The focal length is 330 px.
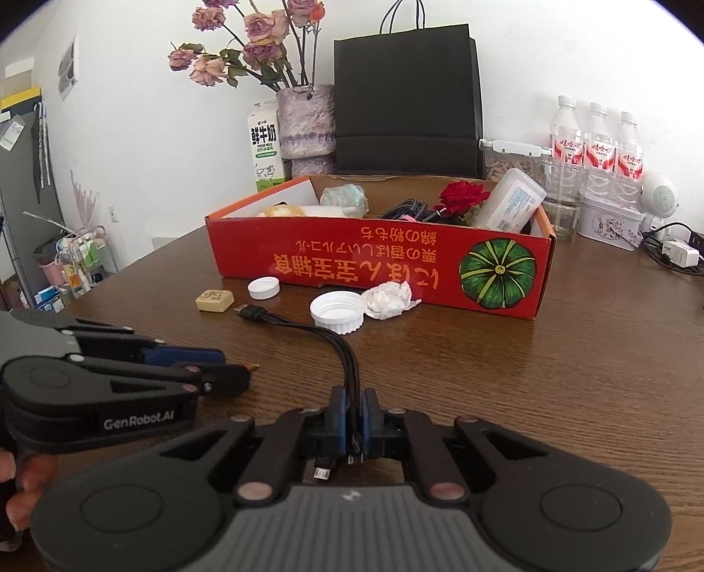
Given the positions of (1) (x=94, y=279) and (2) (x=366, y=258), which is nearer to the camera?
(2) (x=366, y=258)

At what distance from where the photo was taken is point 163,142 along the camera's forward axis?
2.857 feet

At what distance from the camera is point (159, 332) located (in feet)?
0.863

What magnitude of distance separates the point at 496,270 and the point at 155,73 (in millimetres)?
1222

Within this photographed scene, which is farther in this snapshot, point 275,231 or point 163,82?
point 163,82

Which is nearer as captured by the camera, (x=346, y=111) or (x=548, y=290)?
(x=548, y=290)

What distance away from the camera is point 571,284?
11.09 inches

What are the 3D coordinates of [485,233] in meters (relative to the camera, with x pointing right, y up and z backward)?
(0.093, 0.059, -0.212)

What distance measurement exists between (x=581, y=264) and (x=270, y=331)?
356 mm

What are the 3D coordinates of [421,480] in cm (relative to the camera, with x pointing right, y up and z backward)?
(1.4, -3.3, -6.0)

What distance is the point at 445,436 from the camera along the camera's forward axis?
0.272ft

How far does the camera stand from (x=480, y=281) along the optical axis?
23.6 cm

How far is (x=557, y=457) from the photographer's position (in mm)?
61

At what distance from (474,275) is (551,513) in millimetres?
211

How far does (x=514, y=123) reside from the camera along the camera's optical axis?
0.468 m

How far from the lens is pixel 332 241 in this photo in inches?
10.48

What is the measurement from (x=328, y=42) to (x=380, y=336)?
2.165ft
